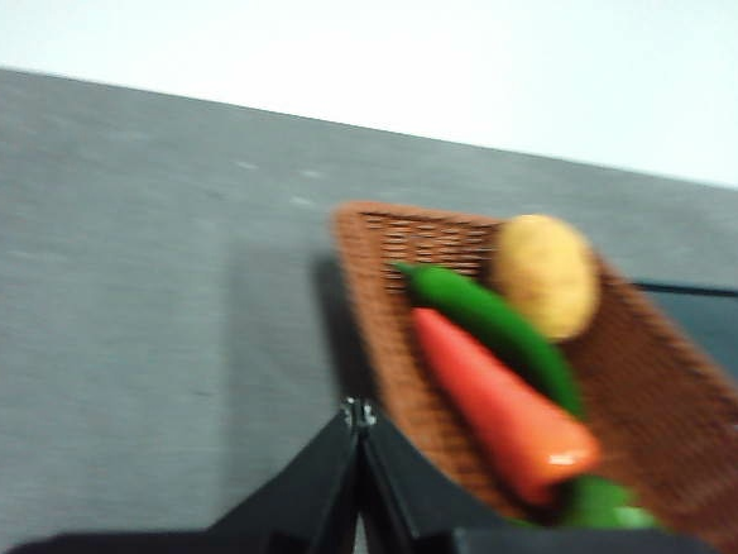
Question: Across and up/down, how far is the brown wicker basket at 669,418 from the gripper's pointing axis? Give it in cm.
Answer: Right: 16.7 cm, then down: 9.4 cm

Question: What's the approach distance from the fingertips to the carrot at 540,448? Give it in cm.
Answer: About 9.7 cm

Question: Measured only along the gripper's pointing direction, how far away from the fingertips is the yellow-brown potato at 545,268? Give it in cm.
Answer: About 22.7 cm

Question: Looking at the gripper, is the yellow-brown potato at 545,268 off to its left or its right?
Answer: Right

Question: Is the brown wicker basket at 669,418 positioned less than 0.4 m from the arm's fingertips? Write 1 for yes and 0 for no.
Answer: 1

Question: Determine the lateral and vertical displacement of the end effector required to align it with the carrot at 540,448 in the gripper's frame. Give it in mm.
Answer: Right: 78 mm, then down: 74 mm

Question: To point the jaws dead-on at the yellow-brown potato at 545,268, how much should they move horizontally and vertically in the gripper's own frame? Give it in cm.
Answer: Right: 11.5 cm, then down: 3.2 cm

